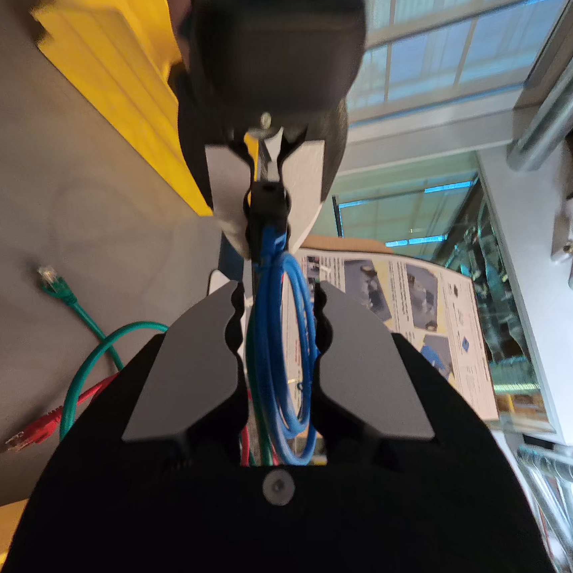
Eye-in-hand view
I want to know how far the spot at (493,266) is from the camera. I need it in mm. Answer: 3412 millimetres
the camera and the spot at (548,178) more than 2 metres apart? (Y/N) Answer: Y
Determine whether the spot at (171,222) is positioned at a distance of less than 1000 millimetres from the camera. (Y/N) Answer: Y
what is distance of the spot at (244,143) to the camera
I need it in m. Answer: 0.173 metres
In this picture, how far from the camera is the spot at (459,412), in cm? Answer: 6.7 centimetres
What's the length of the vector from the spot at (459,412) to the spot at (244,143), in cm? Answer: 17.5 centimetres
